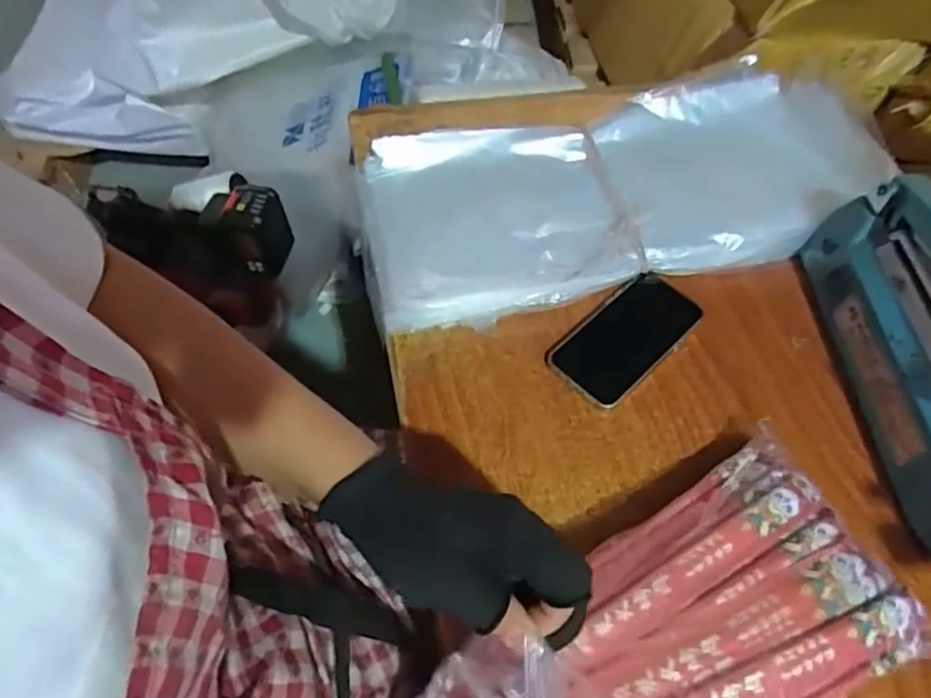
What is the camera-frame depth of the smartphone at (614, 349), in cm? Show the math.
Opposite edges: (571, 385), (676, 289)
Real size across the line of sight ≈ 12.8 cm
Apparent size = sqrt((676 - 571)^2 + (385 - 289)^2) = 142 px
Focal length ≈ 620 px
Depth = focal length * real size / apparent size = 620 * 12.8 / 142 = 55.9 cm
